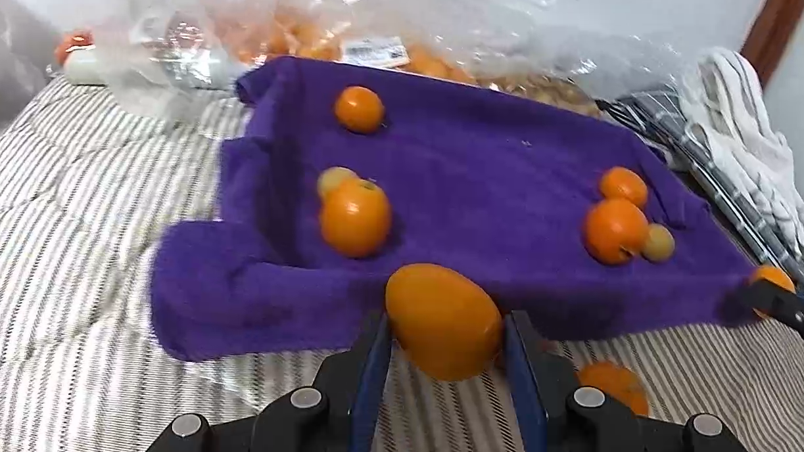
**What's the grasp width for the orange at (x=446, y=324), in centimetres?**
4.0

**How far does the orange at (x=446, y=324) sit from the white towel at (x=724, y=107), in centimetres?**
46.5

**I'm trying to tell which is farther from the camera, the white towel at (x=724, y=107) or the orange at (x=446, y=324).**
white towel

